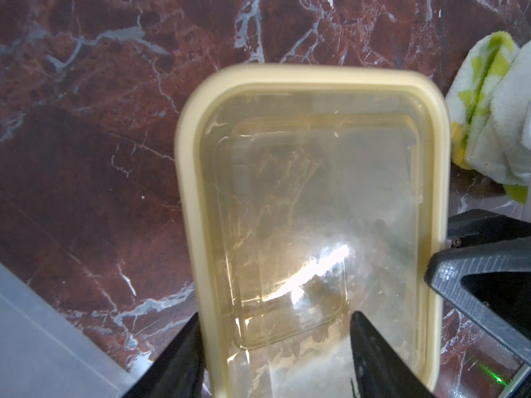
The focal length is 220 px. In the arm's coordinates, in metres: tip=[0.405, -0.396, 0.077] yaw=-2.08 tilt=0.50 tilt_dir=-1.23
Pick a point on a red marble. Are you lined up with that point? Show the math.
Red marble: pixel (82, 73)
Where the gripper would land: (250, 267)
Gap right in the image ≈ -0.085 m
Gap up in the image ≈ 0.106 m
Image right, in the arm's axes = (cos(yaw), sin(yaw)) = (cos(-2.08), sin(-2.08)) = (-0.487, -0.873)
Image up, in the arm's axes = (-sin(yaw), cos(yaw)) = (0.873, -0.487)
Move = gap right × image right + gap up × image up = -0.085 × (-0.487, -0.873) + 0.106 × (0.873, -0.487) = (0.134, 0.023) m
Goal = tip + move = (0.405, -0.396) + (0.134, 0.023) = (0.539, -0.373) m
Distance to move = √(0.134² + 0.023²) = 0.136 m
Lined up (within 0.02 m)? 0.136 ≥ 0.02, so no
